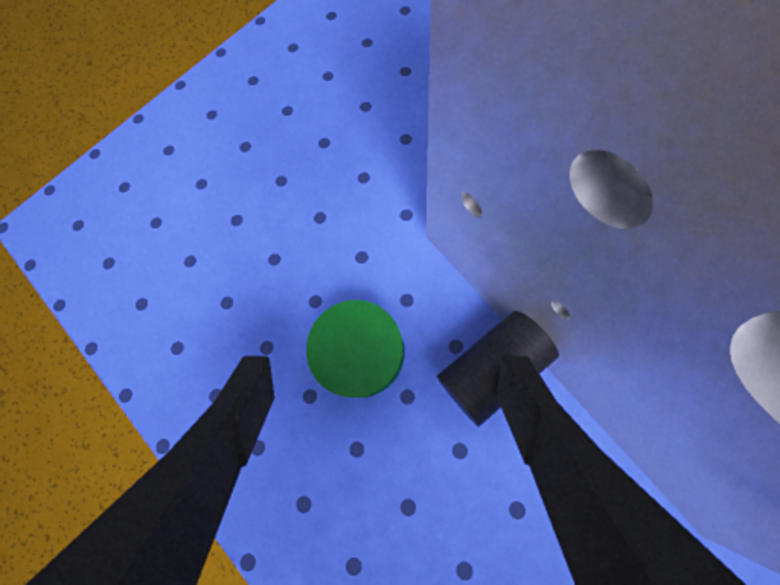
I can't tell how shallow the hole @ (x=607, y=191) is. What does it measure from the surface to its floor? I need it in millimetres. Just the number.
11
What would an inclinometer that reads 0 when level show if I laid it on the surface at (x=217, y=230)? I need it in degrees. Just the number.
0
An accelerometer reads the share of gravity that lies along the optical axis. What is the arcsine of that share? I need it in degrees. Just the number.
74
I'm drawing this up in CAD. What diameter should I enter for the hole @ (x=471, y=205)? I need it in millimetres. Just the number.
10
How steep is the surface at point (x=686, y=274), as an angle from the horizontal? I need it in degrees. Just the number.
90
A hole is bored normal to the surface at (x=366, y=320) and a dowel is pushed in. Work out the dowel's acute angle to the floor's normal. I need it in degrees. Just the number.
0
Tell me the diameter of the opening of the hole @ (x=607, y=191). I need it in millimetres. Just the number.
18
